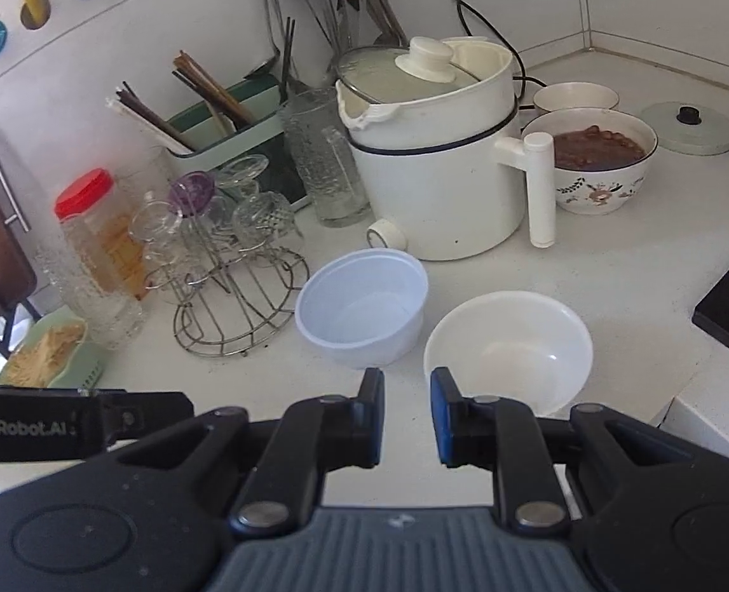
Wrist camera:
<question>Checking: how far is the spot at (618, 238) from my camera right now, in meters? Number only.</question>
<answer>0.428</answer>
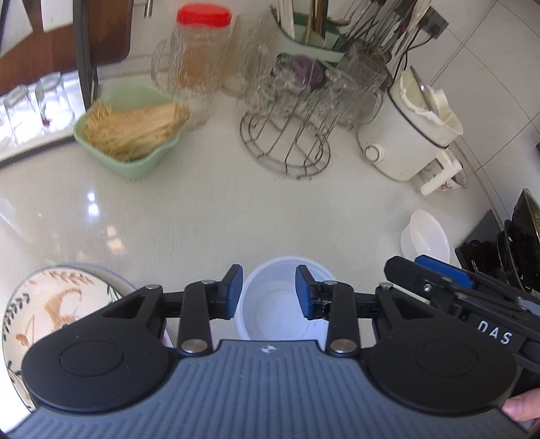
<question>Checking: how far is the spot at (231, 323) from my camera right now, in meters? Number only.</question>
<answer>0.267</answer>
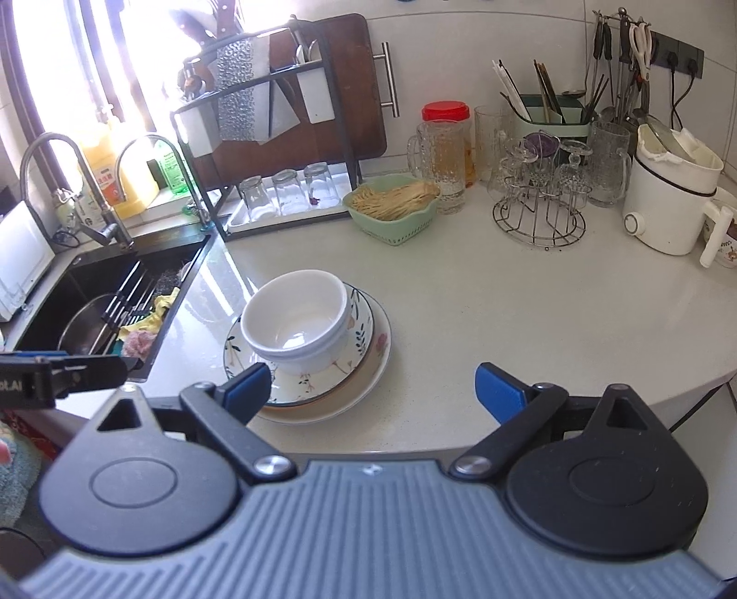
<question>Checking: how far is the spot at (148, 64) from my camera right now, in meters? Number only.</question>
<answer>0.625</answer>
